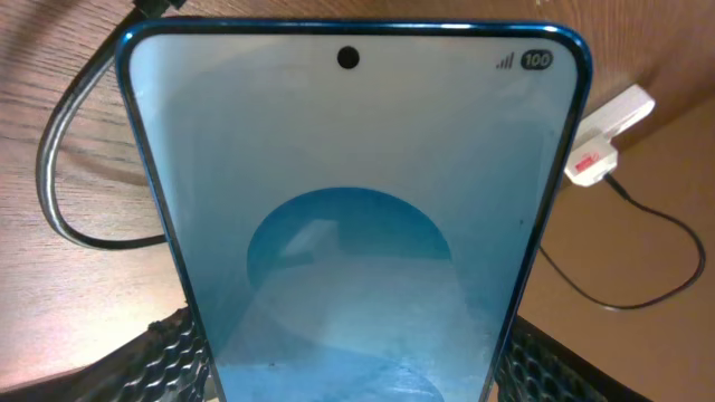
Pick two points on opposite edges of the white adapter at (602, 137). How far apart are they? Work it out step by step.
True size: about 11.5 cm
Edges: (573, 183), (636, 85)
Size in the image = sqrt((636 - 573)^2 + (183 - 85)^2) = 117 px
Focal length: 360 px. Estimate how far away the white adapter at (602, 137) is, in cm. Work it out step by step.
Distance from the camera = focal length * true size / size in the image = 360 * 11.5 / 117 = 35.4 cm
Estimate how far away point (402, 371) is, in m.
0.091
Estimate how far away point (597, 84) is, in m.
0.323
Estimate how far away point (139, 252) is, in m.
0.215
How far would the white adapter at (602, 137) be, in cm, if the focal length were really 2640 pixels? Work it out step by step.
Distance from the camera = focal length * true size / size in the image = 2640 * 11.5 / 117 = 259.5 cm
